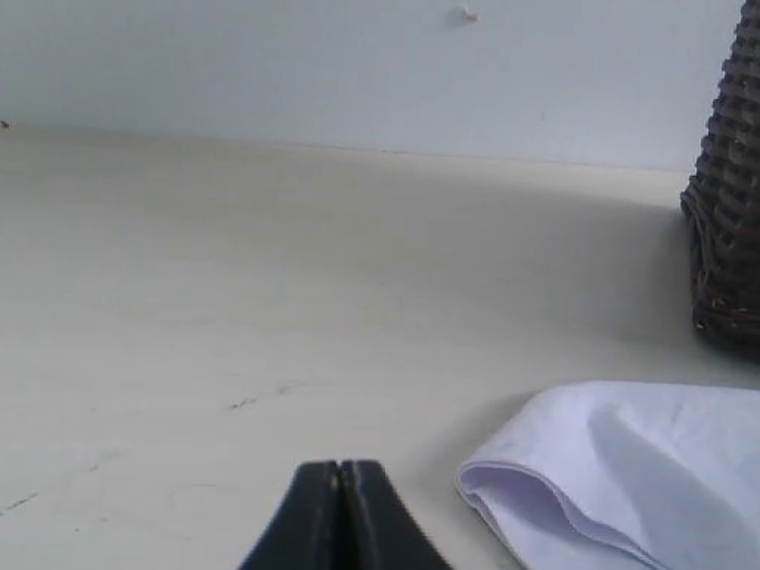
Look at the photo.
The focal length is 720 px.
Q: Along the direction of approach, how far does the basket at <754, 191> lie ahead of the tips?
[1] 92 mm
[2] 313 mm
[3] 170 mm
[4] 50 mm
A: 2
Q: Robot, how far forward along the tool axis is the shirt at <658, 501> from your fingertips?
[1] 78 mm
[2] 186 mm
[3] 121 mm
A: 2
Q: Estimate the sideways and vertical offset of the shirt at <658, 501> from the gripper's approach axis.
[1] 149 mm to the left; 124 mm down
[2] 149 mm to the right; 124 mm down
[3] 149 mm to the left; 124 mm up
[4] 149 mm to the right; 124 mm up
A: 2
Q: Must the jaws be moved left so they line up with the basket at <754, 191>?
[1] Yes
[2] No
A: 2
